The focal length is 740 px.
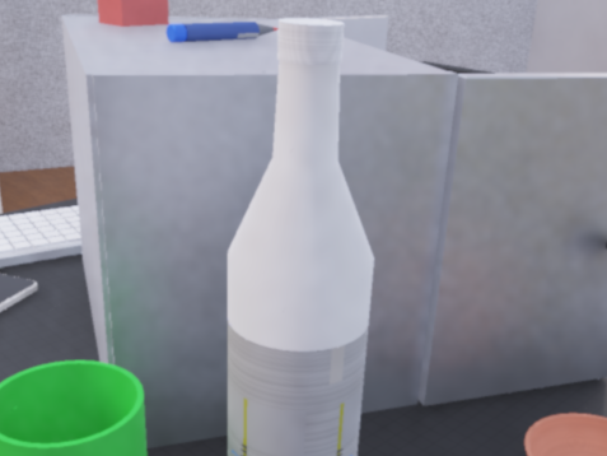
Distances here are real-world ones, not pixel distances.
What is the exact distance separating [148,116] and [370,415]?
11.28 inches

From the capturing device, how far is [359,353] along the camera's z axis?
383mm

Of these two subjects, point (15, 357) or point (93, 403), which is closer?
point (93, 403)

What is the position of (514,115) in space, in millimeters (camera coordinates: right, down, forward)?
(146, -77, 514)

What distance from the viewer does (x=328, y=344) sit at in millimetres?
364

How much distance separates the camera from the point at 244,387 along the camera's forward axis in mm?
381

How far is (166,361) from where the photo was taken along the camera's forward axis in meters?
0.502

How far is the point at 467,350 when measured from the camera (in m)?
0.574

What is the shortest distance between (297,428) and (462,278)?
22.1 cm

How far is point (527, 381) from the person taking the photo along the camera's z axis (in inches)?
23.86

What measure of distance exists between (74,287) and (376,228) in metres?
0.386

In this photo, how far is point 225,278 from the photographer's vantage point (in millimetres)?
495

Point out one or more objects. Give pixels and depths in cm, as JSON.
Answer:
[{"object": "bottle", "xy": [297, 327], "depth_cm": 35.7}]

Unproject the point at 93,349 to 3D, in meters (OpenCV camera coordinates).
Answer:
(-0.186, 0.107, 0.649)

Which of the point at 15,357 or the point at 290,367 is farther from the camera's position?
the point at 15,357

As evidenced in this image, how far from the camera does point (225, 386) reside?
524mm

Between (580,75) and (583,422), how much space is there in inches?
9.88
